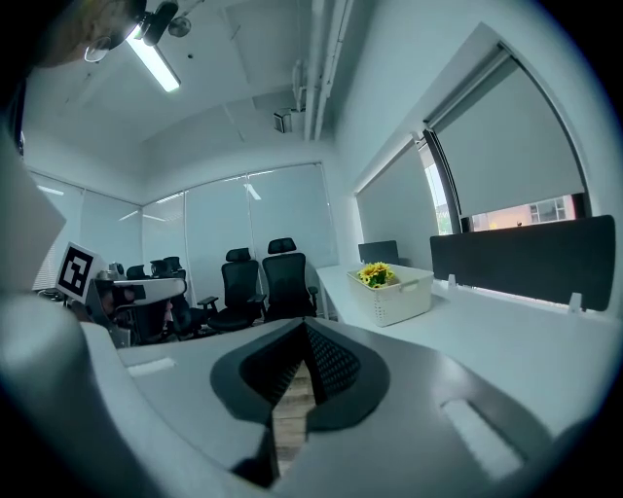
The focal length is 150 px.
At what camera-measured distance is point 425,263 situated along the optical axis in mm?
914

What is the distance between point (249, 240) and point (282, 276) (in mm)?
756

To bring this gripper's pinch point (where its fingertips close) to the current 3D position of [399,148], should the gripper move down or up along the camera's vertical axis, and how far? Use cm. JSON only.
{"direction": "up", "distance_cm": 84.7}

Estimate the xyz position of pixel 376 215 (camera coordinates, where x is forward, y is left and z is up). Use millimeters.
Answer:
(1565, -764, 355)

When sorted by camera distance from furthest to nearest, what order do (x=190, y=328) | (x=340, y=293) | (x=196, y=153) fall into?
1. (x=196, y=153)
2. (x=190, y=328)
3. (x=340, y=293)

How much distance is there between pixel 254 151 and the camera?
2036mm

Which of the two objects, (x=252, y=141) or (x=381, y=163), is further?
(x=252, y=141)

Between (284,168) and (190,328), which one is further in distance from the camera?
(284,168)

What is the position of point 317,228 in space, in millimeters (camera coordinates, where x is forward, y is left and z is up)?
(2062, -127, 264)

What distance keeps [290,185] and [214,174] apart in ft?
4.155

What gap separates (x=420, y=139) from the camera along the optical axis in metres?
0.779

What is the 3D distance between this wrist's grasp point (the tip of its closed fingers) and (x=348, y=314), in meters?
0.537

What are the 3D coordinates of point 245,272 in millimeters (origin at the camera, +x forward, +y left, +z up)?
(1723, 778, -323)

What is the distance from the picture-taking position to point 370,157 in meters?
1.182

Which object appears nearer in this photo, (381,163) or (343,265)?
(381,163)

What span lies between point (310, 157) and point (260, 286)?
207.1 centimetres

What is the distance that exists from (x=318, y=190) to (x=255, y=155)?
1.164 m

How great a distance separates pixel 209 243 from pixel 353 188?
7.242 ft

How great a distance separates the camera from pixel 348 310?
0.597m

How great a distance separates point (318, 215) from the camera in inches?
81.40

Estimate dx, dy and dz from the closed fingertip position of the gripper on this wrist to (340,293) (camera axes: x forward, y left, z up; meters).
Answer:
(0.737, -0.194, -0.224)

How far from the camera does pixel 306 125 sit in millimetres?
1761

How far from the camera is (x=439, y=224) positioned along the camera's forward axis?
772mm

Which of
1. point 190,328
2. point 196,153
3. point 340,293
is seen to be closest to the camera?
point 340,293

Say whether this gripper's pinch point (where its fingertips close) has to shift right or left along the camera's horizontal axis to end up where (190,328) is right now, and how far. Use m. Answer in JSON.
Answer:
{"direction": "left", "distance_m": 1.259}

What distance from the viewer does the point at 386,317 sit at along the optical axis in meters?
0.415

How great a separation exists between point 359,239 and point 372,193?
0.708 metres
